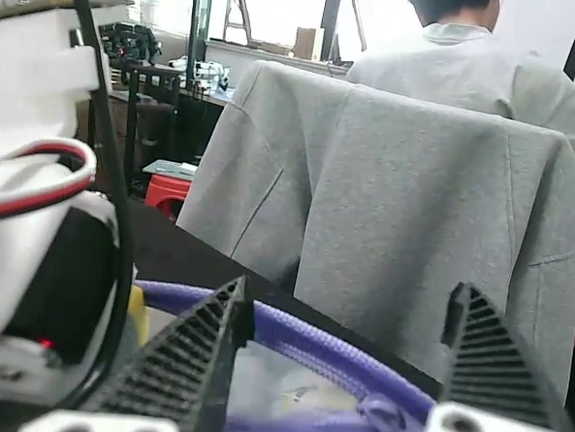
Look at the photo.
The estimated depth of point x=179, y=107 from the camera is 2.00 meters.
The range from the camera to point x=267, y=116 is 0.60 meters.
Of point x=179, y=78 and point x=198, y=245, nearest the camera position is point x=198, y=245.
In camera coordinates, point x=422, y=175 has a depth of 0.50 meters.
